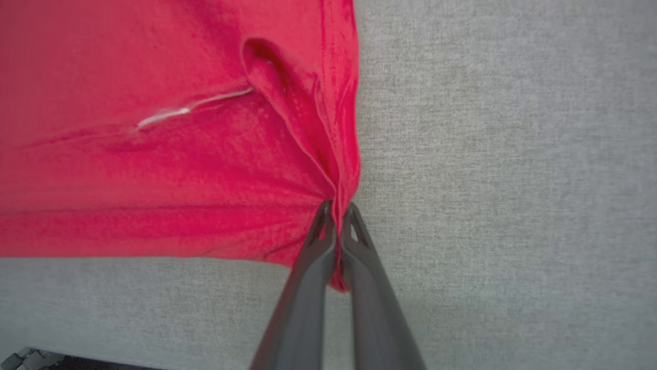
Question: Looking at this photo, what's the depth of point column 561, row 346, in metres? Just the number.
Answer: 0.113

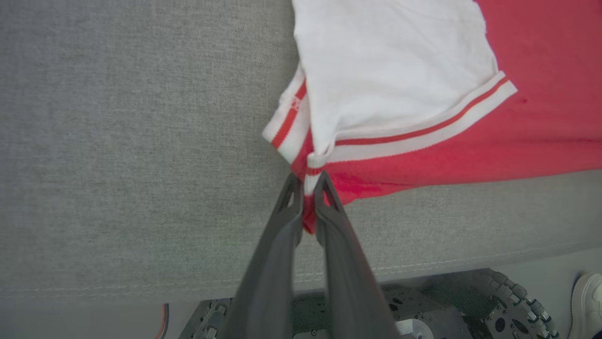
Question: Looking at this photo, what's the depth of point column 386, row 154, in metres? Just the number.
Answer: 0.139

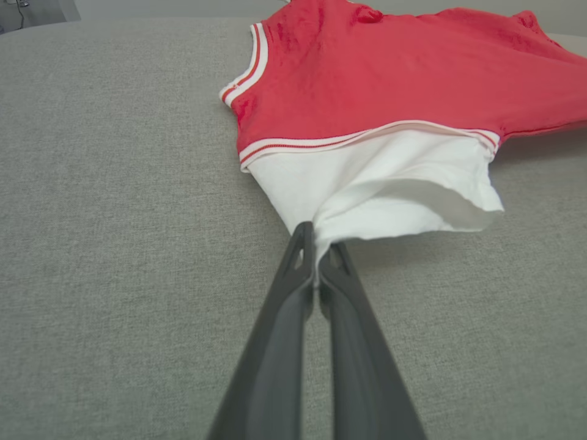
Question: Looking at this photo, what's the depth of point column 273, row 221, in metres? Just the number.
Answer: 0.192

